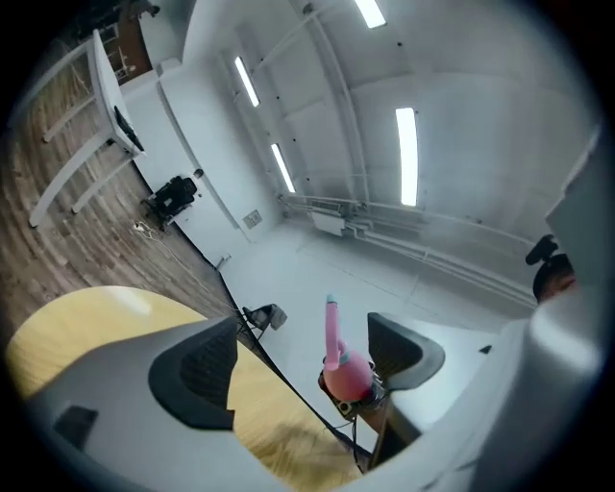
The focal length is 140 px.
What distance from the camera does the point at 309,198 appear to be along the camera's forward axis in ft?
17.358

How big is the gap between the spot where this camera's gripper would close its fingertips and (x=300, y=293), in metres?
3.873

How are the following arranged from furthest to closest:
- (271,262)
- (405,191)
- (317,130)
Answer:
(271,262) > (317,130) > (405,191)

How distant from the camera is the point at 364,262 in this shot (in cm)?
382.4

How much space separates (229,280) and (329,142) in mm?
5731

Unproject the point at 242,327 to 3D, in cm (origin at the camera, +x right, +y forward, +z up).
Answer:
(-160.5, 317.4, -203.6)

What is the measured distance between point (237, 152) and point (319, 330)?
657.3 centimetres

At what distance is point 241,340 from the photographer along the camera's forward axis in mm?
2639

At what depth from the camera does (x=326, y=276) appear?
392.3 centimetres

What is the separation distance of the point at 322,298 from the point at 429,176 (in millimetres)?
3812

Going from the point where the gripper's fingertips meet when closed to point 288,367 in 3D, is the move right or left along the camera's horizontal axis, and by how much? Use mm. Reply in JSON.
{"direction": "left", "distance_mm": 383}

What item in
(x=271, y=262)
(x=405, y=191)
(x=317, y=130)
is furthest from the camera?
(x=271, y=262)

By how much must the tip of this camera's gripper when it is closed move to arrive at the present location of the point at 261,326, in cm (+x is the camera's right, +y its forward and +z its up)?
(-91.9, 253.3, -157.4)

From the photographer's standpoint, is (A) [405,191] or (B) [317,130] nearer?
(A) [405,191]

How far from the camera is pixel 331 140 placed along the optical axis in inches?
136.71

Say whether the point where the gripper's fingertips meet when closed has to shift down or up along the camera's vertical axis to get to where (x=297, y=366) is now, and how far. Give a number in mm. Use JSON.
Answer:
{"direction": "down", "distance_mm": 2394}

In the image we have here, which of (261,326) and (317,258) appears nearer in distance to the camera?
(261,326)

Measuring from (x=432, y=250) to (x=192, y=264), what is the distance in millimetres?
6062

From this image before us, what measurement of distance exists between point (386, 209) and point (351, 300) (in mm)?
2709

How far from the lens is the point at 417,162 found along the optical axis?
175.4cm

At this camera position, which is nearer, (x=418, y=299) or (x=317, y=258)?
(x=418, y=299)

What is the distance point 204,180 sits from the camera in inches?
174.80

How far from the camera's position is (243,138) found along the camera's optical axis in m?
4.759

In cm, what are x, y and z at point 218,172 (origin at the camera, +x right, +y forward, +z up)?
(-334.4, 466.3, 277.7)

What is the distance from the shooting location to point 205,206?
4755 millimetres

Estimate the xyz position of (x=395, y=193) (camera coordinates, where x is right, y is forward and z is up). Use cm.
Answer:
(228.7, 330.9, 135.2)

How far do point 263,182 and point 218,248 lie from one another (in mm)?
3443
